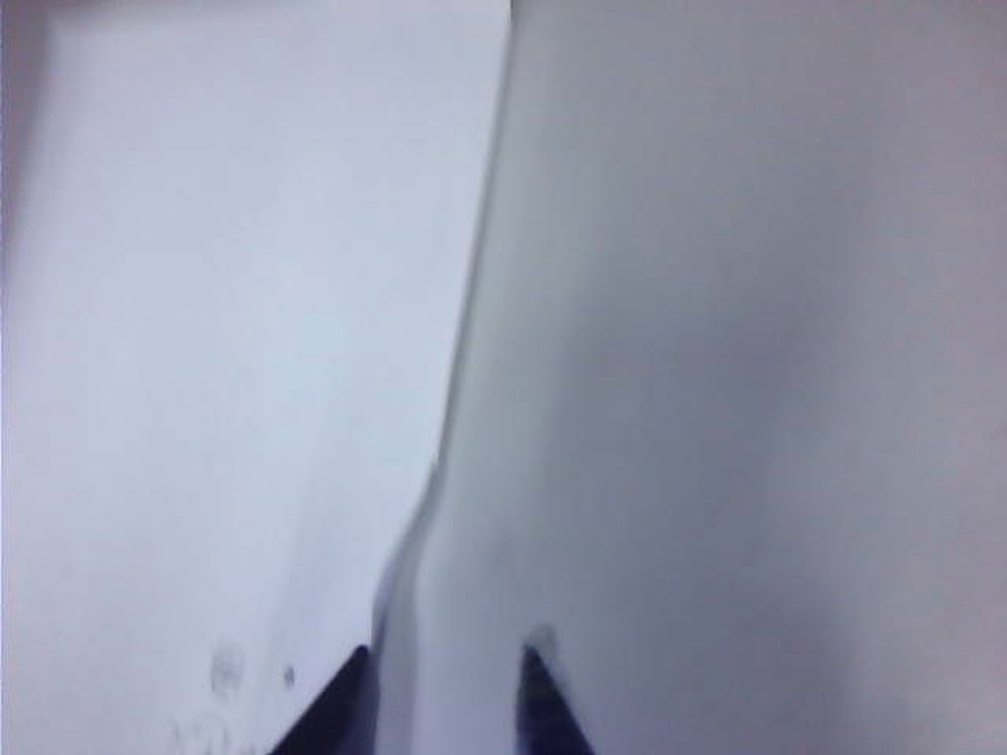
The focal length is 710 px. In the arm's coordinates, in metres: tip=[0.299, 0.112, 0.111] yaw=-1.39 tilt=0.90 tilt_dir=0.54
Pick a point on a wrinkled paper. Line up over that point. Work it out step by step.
Wrinkled paper: pixel (238, 348)
Where the gripper would land: (627, 623)
Error right in the image ~ -0.128 m
Error up in the image ~ 0.081 m
Image right, in the arm's axes = (cos(yaw), sin(yaw)) = (cos(-1.39), sin(-1.39)) = (0.180, -0.984)
Image up, in the arm's axes = (-sin(yaw), cos(yaw)) = (0.984, 0.180)
Move = error right * image right + error up * image up = -0.128 * (0.180, -0.984) + 0.081 * (0.984, 0.180) = (0.057, 0.141) m
Goal = tip + move = (0.299, 0.112) + (0.057, 0.141) = (0.356, 0.253) m
Length of the move = sqrt(0.057**2 + 0.141**2) = 0.152 m
Already lined up (within 0.02 m)? 0.152 >= 0.02, so no
